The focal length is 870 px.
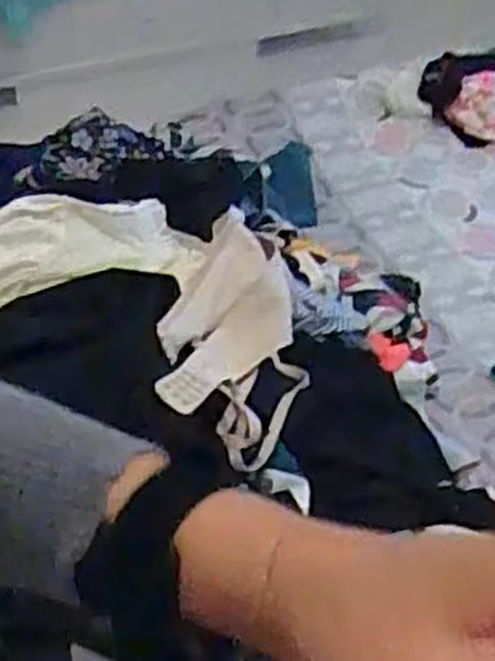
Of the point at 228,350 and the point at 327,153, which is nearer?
the point at 228,350

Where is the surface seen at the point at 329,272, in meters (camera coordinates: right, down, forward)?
(0.117, -0.084, 1.342)

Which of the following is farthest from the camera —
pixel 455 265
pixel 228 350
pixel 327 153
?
pixel 327 153

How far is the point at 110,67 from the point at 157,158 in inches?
56.71

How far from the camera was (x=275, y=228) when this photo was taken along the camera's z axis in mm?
1388

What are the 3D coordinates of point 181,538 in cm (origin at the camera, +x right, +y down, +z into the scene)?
(-2.0, 6.4, 26.2)

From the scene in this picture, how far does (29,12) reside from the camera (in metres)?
2.35

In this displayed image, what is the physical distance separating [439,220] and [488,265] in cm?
11.7

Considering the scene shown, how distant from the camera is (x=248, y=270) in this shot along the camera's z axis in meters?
1.00

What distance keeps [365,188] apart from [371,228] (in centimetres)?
9.0

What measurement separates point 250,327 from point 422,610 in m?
0.73

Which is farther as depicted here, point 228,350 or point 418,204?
point 418,204

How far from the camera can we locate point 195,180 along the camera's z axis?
4.286 feet

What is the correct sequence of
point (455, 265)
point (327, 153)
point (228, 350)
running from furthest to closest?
point (327, 153)
point (455, 265)
point (228, 350)

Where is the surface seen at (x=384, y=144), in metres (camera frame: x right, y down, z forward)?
(0.245, -0.341, 1.705)

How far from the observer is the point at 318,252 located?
1.38m

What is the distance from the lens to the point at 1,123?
252.3 centimetres

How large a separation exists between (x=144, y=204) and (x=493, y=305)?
1.897 ft

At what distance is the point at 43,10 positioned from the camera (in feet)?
7.79

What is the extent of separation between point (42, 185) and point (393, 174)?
0.66 m

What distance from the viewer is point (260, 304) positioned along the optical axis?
3.174ft

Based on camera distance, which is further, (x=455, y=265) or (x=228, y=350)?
(x=455, y=265)

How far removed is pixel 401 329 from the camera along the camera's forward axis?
1.30 meters
